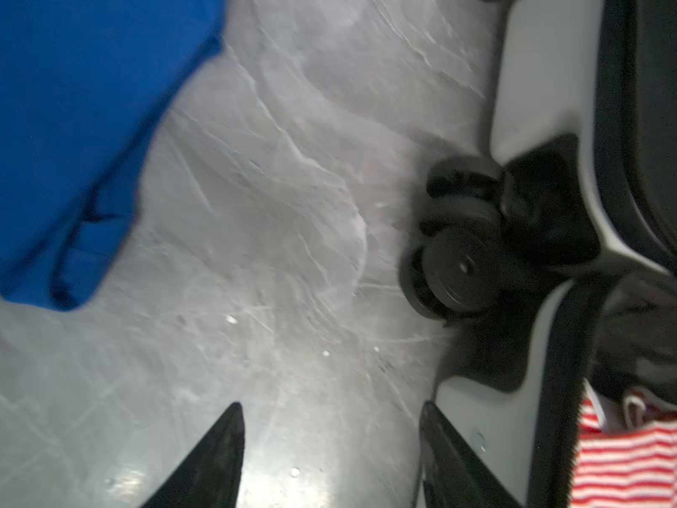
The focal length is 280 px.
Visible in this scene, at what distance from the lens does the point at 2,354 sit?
0.515ft

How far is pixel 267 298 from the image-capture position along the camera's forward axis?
19.9 centimetres

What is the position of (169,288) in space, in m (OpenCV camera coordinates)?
(-0.110, 0.021, 0.184)

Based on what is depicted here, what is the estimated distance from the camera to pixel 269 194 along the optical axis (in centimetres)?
21.1

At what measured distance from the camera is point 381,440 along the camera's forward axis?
205mm

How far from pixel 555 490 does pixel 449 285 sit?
4.10 inches

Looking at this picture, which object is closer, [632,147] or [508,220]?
[632,147]

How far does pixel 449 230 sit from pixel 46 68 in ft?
0.925

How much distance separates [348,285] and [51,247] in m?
0.186

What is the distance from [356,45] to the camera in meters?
0.254

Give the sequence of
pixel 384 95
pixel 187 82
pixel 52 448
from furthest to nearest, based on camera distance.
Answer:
pixel 384 95 > pixel 187 82 > pixel 52 448

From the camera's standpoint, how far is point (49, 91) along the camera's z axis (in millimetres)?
179

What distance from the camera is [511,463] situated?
137mm

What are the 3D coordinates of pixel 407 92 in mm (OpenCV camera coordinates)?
(63, -138, 261)

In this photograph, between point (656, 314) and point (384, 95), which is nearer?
point (656, 314)

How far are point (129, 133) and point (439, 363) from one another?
0.896ft

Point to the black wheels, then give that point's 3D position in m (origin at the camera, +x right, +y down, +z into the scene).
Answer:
[457, 259], at (0.083, 0.004, 0.199)

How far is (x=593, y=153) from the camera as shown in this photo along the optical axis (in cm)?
16.8
